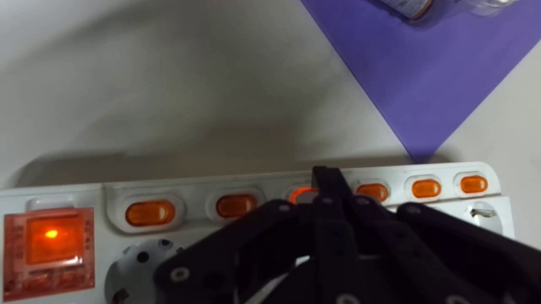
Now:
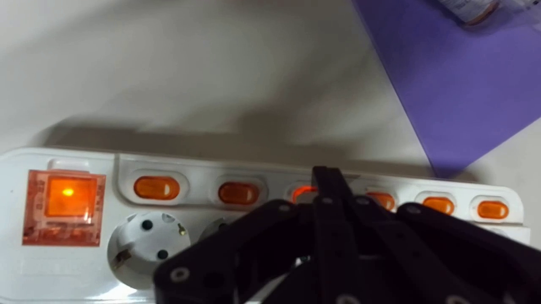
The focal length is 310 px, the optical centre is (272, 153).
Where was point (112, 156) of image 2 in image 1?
[98, 186]
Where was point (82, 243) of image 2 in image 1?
[74, 287]
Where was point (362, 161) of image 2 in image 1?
[345, 158]
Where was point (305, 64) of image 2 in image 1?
[275, 73]
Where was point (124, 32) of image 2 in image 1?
[87, 63]
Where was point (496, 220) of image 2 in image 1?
[479, 193]
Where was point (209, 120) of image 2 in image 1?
[190, 140]
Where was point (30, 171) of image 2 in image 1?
[6, 216]
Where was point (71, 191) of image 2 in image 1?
[55, 232]
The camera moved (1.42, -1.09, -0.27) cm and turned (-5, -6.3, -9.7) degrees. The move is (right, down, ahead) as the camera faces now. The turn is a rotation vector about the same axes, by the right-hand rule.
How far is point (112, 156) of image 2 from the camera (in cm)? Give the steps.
Match in image 1: (98, 186)
Lens distortion: small
With the camera's turn undone = (98, 186) rotated by (5, 6.3, 9.7) degrees = (140, 133)
Parallax in x = 140 − 112 = 28 px
Pixels from centre = 140 − 272 = -132 px
Depth = (focal length × move right − pixels from centre × move ahead) / parallax = (310 × 1.42 − (-132) × (-0.27)) / 28 = (440.2 − 35.64) / 28 = 404.56 / 28 = 14.4 cm
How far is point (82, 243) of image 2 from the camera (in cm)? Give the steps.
Match in image 1: (74, 287)
Lens distortion: small
With the camera's turn undone = (74, 287) rotated by (5, 6.3, 9.7) degrees = (108, 220)
Parallax in x = 108 − 82 = 26 px
Pixels from centre = 108 − 272 = -164 px
Depth = (focal length × move right − pixels from centre × move ahead) / parallax = (310 × 1.42 − (-164) × (-0.27)) / 26 = (440.2 − 44.28) / 26 = 395.92 / 26 = 15.2 cm
